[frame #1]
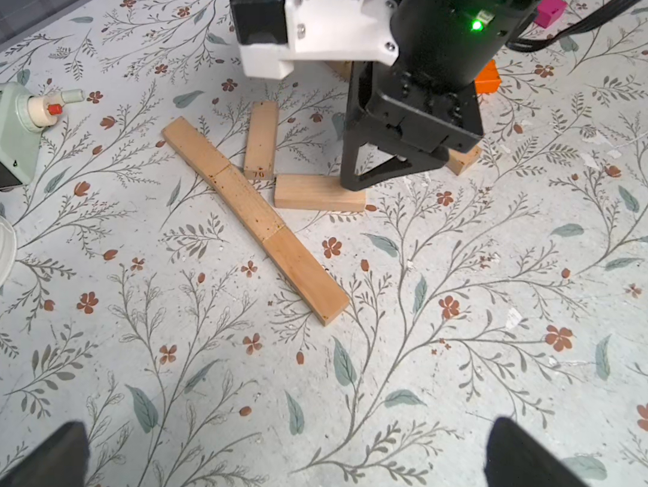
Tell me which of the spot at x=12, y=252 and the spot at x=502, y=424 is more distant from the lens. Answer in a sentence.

I'd go with the spot at x=12, y=252.

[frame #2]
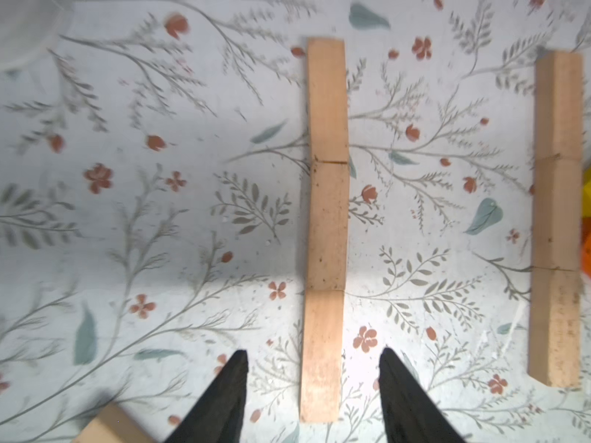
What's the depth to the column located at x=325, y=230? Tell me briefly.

About 6.0 inches from the camera.

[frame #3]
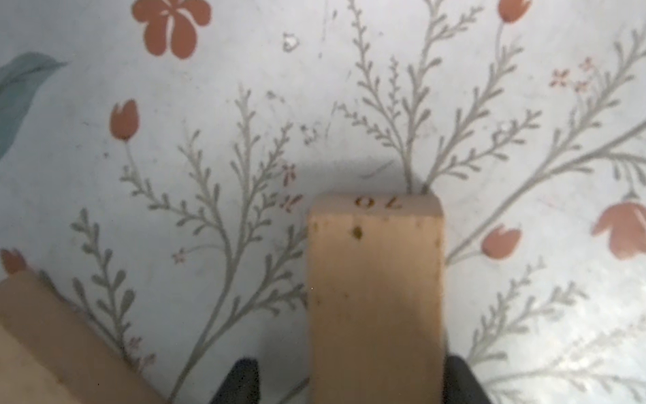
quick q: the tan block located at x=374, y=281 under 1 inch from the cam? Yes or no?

no

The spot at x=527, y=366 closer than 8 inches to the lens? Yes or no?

yes

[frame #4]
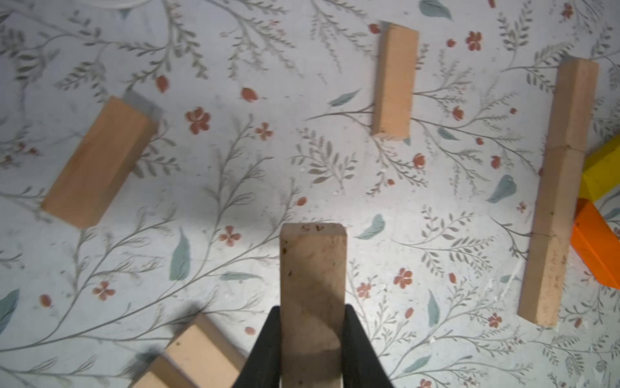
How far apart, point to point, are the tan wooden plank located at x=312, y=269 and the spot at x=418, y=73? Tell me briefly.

Roughly 7.0 inches.

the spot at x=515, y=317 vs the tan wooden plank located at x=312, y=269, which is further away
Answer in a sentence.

The spot at x=515, y=317 is further.

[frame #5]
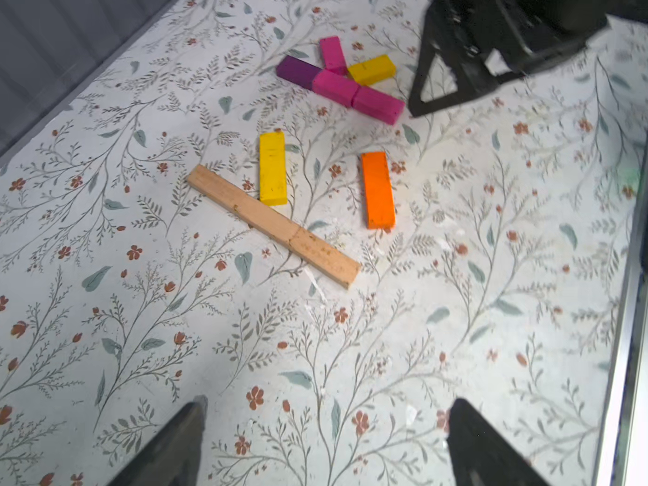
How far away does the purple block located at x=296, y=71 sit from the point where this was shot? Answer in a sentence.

The camera is 16.5 inches from the purple block located at x=296, y=71.

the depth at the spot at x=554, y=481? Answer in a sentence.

I'd estimate 9.9 inches.

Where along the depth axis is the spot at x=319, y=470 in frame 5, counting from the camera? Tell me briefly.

Maybe 10.3 inches.

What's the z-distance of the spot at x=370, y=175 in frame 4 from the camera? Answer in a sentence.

The camera is 6.8 inches from the spot at x=370, y=175 in frame 4.

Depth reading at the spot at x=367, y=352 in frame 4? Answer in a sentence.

Its depth is about 2.7 inches.

